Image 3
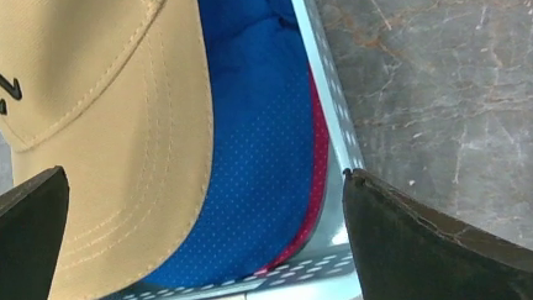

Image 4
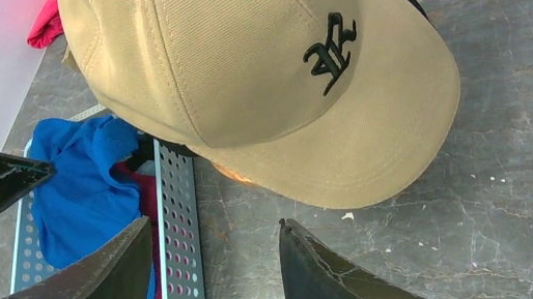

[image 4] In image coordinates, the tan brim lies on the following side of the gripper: right.
